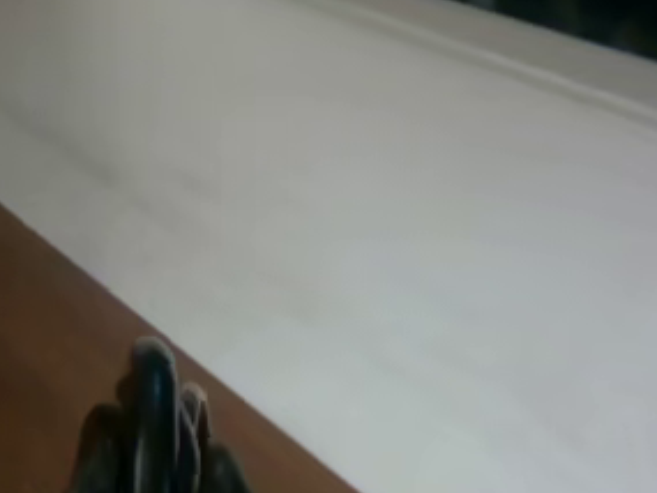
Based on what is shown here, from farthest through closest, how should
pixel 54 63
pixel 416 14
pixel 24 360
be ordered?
pixel 54 63
pixel 24 360
pixel 416 14

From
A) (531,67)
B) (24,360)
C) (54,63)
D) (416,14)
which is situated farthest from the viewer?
(54,63)

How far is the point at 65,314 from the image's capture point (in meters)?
0.748

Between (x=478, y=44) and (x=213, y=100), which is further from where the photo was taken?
(x=213, y=100)

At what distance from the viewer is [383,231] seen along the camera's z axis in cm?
60.5

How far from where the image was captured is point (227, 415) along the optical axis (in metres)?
0.692

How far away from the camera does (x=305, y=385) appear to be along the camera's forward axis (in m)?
0.677

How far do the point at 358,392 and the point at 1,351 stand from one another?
0.329 meters

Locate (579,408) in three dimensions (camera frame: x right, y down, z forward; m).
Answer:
(0.161, 0.108, 0.547)

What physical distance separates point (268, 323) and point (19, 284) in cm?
28.8

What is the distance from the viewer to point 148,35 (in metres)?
0.705

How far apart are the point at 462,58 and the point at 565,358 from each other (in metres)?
0.214

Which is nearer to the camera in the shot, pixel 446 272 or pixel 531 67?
pixel 531 67

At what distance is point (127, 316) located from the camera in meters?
0.781

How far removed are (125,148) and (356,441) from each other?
365mm

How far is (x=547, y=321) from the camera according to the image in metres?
0.548

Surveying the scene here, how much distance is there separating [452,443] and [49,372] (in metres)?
0.354

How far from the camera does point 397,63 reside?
1.874 feet

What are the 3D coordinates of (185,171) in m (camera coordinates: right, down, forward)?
(-0.138, -0.072, 0.712)

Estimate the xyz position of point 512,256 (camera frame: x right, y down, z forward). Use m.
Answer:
(0.122, 0.007, 0.552)

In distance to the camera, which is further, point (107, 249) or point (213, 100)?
point (107, 249)

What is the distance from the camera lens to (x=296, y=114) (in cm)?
62.8

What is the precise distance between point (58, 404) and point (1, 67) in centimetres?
45.7
